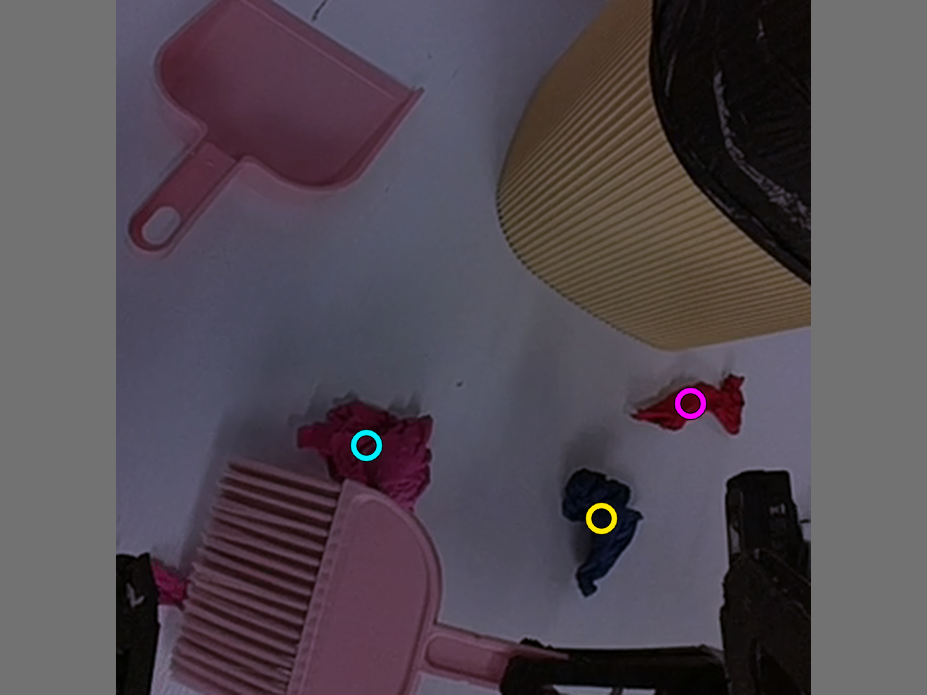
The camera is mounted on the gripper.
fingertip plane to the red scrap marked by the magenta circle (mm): 285
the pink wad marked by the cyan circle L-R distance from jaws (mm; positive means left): 38
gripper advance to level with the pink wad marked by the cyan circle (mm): 193
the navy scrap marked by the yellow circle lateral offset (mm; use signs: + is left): -96
